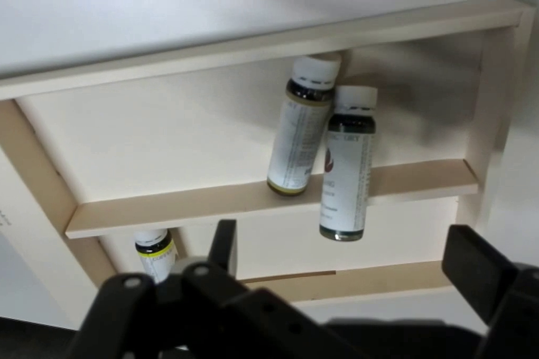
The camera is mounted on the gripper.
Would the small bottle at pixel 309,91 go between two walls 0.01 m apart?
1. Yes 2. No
2.
